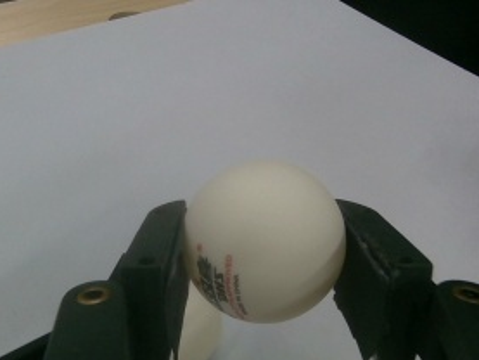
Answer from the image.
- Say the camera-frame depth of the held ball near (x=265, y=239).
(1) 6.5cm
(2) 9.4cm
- 1
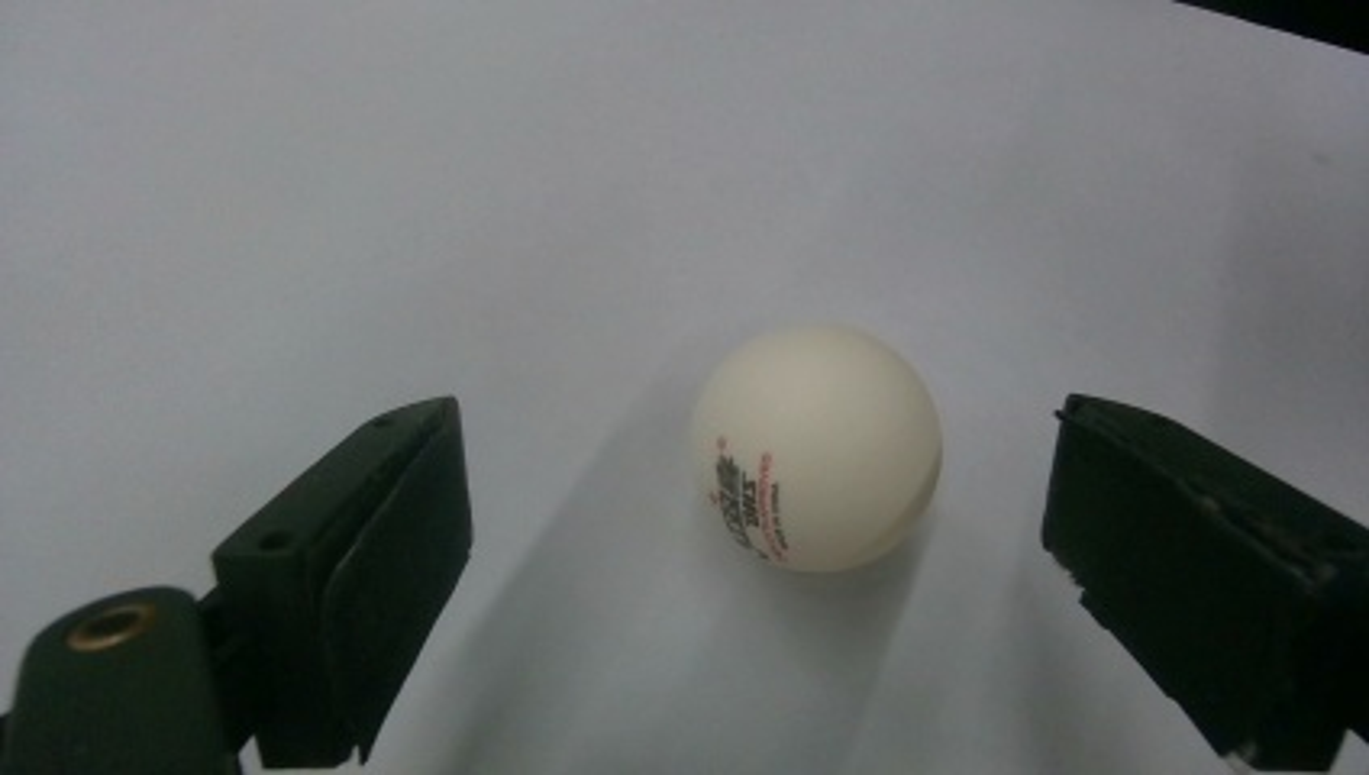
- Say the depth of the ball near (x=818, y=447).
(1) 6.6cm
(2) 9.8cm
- 2
